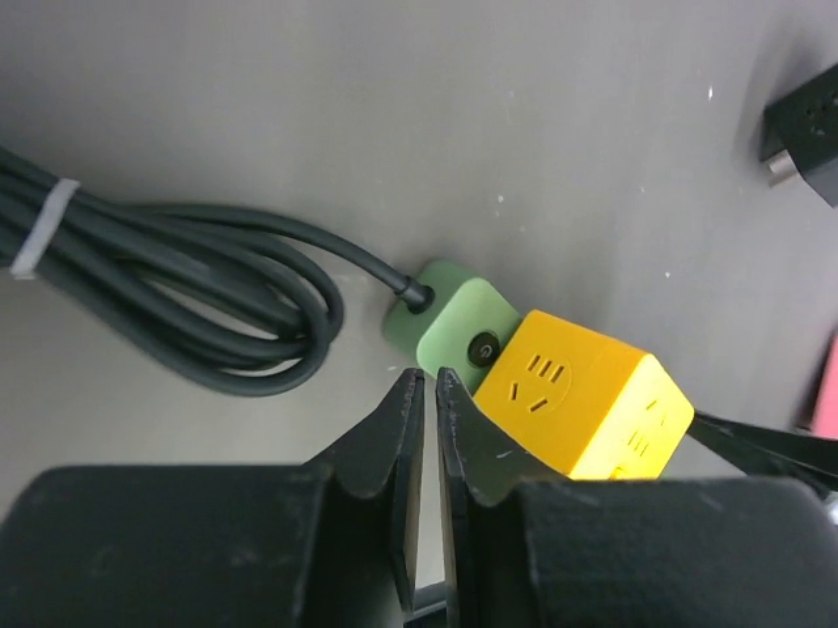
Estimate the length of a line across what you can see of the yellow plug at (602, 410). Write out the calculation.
Physical span: about 8.0 cm
Opposite edges: (502, 351), (672, 452)
Span in pixels = sqrt((672 - 502)^2 + (452 - 351)^2) = 198 px
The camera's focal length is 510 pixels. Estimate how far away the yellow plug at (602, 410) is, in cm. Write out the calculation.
Distance = focal length * physical span / span in pixels = 510 * 8.0 / 198 = 20.6 cm
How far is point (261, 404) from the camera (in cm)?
20.8
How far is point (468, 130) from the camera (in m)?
0.218
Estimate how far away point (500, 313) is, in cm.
22.1
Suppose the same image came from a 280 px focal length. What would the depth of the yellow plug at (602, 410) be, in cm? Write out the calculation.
Distance = focal length * physical span / span in pixels = 280 * 8.0 / 198 = 11.3 cm
